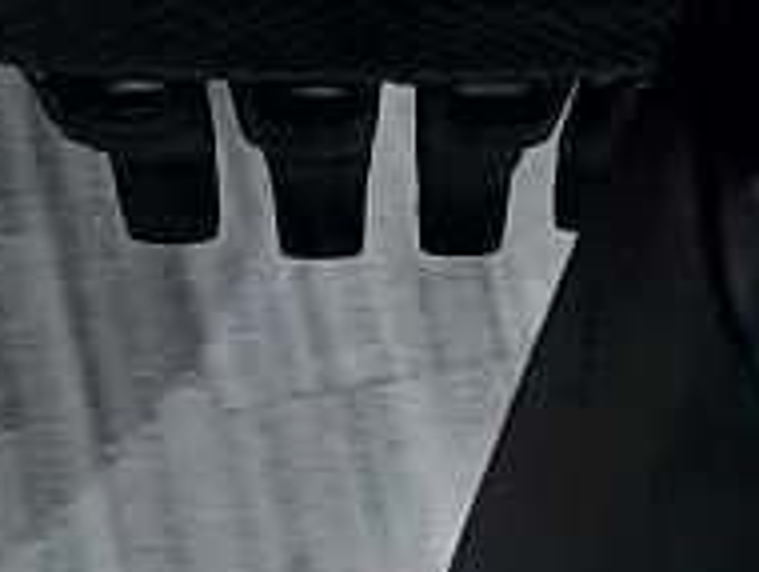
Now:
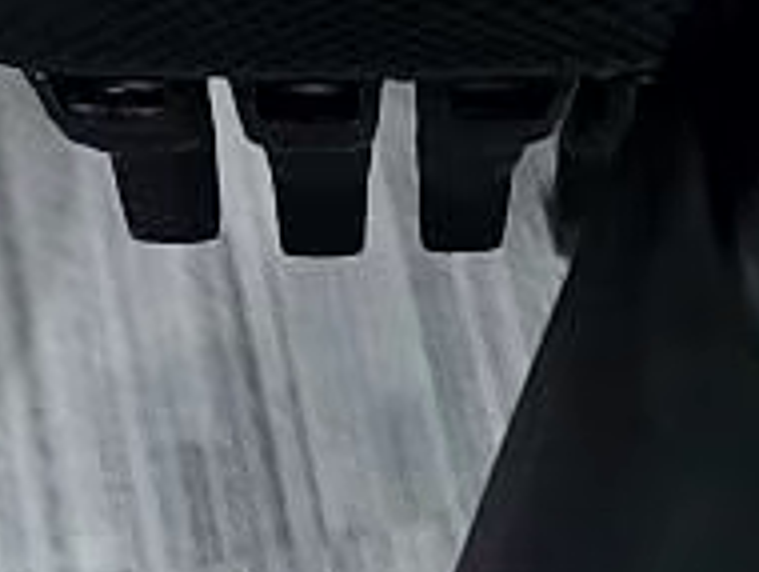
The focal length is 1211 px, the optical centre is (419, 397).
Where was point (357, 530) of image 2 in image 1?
hidden
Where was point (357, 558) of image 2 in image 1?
hidden
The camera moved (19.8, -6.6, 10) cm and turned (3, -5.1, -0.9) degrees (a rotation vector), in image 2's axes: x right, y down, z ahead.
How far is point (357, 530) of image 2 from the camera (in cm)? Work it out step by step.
Match in image 1: hidden, so can't triangulate
Depth ~ 63.4 cm
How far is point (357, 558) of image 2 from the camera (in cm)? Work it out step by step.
Match in image 1: hidden, so can't triangulate
Depth ~ 63.1 cm
